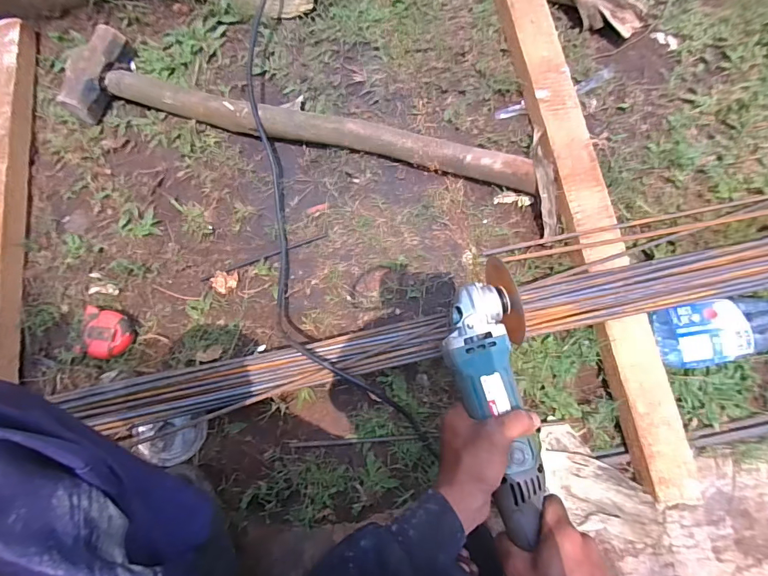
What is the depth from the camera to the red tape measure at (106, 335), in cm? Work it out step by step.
Opposite edges: (82, 332), (136, 332)
Actual size across the view ≈ 7.2 cm
Size in pixels = 136 - 82 = 54 px
Focal length ≈ 400 px
Depth = focal length · actual size / size in pixels = 400 · 7.2 / 54 = 53.3 cm
